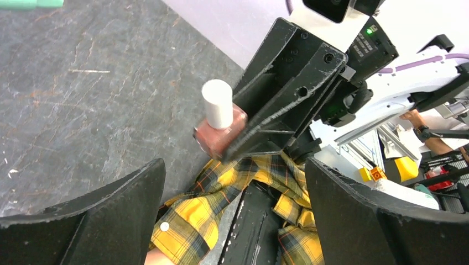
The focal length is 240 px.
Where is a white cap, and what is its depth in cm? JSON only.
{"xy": [217, 91], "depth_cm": 12.7}
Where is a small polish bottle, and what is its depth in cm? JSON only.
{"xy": [222, 125], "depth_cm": 14.7}
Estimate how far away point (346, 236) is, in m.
0.093
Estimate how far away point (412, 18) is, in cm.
59.5
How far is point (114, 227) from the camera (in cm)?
8.6
